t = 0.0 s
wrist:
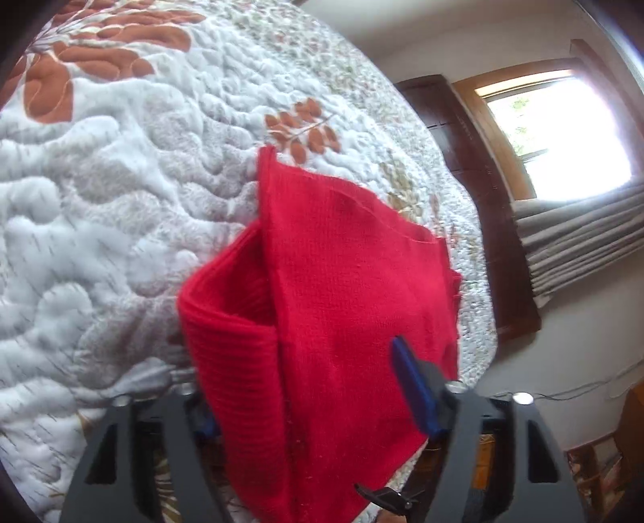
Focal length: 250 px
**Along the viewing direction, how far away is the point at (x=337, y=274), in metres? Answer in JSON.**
{"result_m": 0.144}

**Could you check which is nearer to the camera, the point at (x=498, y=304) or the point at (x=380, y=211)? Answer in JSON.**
{"result": "point at (x=380, y=211)"}

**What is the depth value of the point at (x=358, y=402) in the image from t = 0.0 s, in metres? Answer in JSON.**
{"result_m": 0.138}

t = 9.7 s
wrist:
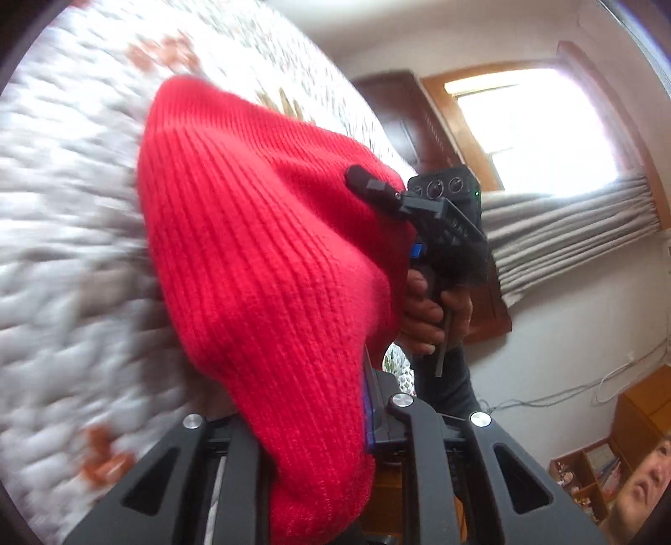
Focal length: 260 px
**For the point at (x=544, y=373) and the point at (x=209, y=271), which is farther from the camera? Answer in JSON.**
{"result": "point at (x=544, y=373)"}

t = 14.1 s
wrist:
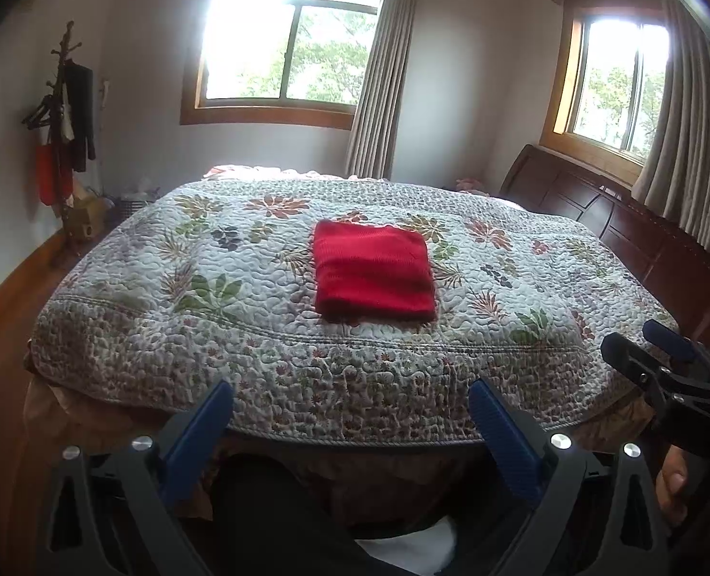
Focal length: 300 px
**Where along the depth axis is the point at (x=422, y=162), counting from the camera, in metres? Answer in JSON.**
{"result_m": 2.245}

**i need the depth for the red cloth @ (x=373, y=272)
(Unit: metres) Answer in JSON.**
{"result_m": 0.520}

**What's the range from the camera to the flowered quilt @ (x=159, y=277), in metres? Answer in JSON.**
{"result_m": 0.459}

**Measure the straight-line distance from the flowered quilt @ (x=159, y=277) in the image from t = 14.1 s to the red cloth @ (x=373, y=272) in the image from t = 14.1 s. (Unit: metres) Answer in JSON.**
{"result_m": 0.400}

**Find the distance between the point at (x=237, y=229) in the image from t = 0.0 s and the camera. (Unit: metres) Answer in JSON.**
{"result_m": 0.118}

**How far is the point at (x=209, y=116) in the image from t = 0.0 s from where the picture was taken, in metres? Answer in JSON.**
{"result_m": 0.106}

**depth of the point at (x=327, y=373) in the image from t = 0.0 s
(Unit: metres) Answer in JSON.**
{"result_m": 0.117}

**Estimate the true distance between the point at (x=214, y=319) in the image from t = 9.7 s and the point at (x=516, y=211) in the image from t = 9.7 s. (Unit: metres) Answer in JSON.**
{"result_m": 1.418}

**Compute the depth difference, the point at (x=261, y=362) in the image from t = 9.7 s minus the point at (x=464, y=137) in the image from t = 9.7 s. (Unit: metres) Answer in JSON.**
{"result_m": -1.197}

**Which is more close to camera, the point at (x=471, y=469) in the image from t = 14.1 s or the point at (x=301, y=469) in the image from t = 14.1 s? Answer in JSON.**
{"result": "point at (x=301, y=469) in the image from t = 14.1 s"}

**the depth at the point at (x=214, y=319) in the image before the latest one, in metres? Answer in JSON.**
{"result_m": 0.065}

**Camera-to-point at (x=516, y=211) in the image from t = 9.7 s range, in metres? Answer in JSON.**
{"result_m": 1.037}

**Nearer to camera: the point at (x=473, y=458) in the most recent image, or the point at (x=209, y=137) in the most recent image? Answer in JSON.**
{"result": "point at (x=473, y=458) in the most recent image"}

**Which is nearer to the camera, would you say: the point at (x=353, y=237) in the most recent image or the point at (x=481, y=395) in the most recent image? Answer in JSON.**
{"result": "point at (x=481, y=395) in the most recent image"}

